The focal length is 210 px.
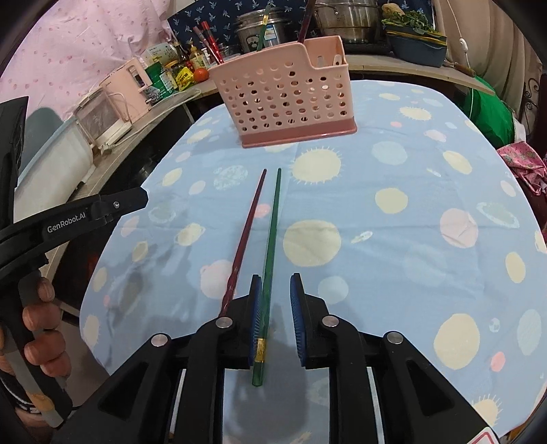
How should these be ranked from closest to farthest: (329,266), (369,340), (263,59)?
(369,340)
(329,266)
(263,59)

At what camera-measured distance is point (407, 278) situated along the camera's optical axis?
144mm

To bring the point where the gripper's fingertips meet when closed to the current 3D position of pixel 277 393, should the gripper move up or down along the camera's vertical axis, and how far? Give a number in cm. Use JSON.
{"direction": "down", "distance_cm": 8.5}

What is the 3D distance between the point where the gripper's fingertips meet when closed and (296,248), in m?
0.068

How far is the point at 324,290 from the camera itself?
0.163 meters

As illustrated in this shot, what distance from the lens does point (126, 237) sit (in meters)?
0.287

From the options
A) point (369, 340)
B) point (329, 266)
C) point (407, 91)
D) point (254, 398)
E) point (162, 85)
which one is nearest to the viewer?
point (369, 340)

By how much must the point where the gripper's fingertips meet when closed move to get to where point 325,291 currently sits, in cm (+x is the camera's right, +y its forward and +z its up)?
(3.9, 3.3, -1.3)

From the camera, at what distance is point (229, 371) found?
14.1 cm

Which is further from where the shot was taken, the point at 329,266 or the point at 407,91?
the point at 407,91

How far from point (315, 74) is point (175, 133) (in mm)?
651

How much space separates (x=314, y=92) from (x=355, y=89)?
9.39 inches

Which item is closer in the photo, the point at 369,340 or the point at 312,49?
the point at 369,340

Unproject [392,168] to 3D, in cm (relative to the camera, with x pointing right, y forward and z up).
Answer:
(13.7, 21.3, 7.1)

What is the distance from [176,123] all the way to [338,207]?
28.14 inches

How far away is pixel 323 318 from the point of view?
0.077 meters

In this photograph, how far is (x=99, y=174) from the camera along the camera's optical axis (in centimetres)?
36.7

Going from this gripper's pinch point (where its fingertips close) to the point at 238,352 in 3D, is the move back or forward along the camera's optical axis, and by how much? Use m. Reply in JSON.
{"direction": "back", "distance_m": 0.063}

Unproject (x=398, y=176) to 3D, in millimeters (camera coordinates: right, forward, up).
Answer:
(138, 204, 59)

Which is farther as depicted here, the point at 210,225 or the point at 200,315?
the point at 210,225

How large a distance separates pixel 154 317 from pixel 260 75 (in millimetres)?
315

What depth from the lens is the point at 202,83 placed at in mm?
731

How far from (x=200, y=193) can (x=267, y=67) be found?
197 millimetres

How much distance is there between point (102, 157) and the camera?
46.9 cm

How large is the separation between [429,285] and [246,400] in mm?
171

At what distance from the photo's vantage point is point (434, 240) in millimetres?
152

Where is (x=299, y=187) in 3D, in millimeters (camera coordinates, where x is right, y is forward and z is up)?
(28, 237, 48)
